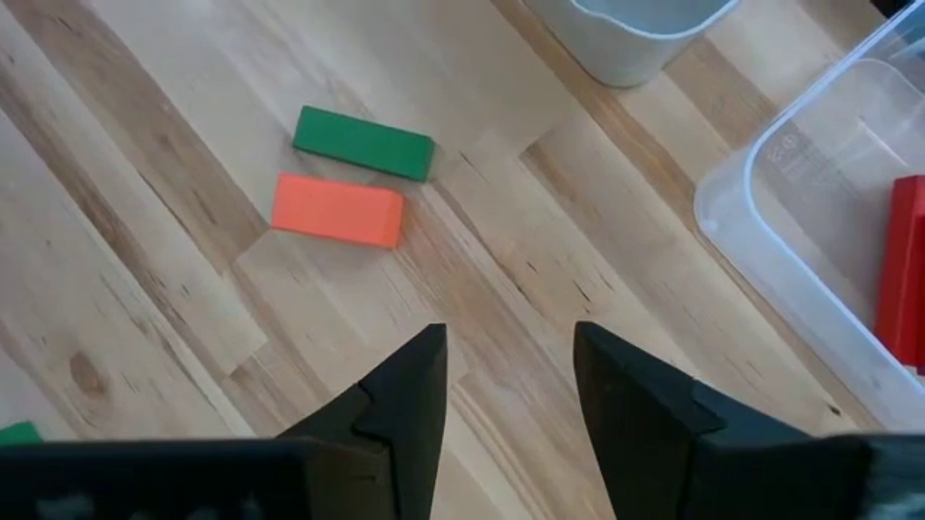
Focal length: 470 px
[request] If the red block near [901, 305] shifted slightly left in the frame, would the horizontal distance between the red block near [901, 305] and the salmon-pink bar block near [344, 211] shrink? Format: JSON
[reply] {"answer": "yes"}
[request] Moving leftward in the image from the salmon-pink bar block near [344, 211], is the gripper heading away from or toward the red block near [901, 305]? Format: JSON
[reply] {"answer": "away from"}
